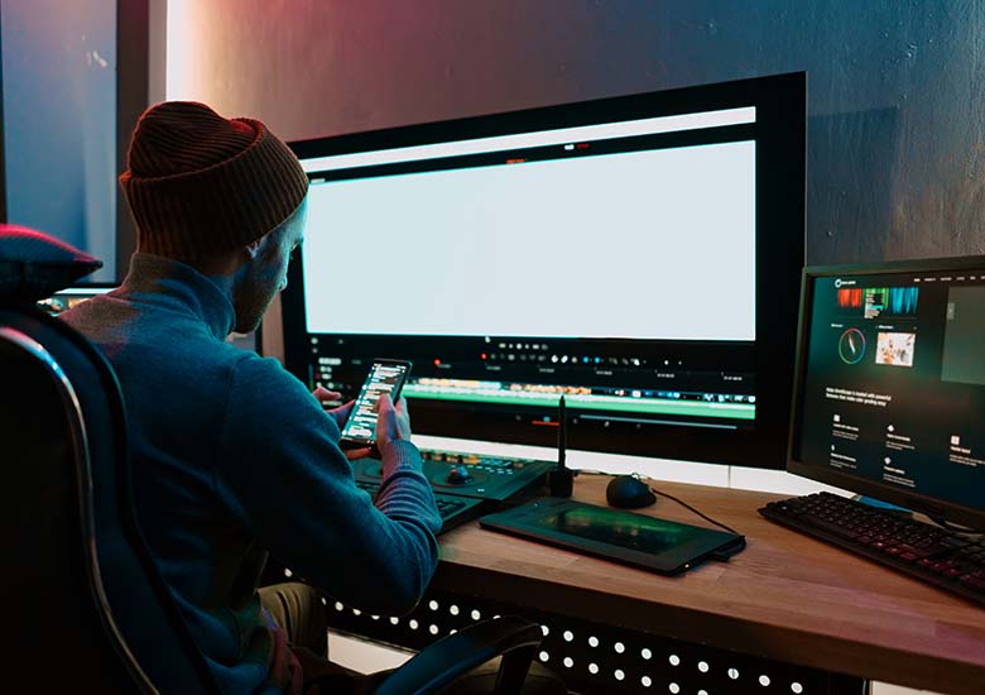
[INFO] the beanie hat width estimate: 21 centimetres
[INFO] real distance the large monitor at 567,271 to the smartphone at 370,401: 37 centimetres
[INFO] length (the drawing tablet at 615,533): 33 centimetres
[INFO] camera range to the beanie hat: 122 centimetres
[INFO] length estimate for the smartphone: 15 centimetres
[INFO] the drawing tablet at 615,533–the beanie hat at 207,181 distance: 66 centimetres
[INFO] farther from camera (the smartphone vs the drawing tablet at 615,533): the smartphone
